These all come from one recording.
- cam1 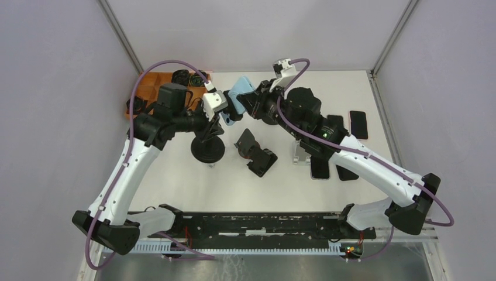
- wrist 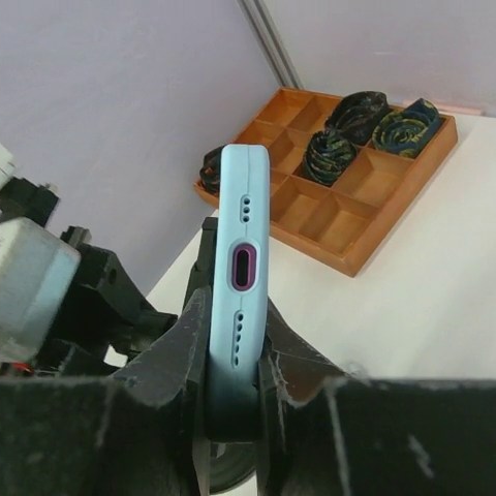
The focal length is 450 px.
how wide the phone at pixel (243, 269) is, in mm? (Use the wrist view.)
12 mm
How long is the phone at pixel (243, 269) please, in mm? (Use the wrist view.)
69 mm
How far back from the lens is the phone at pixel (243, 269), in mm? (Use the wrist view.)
102 mm
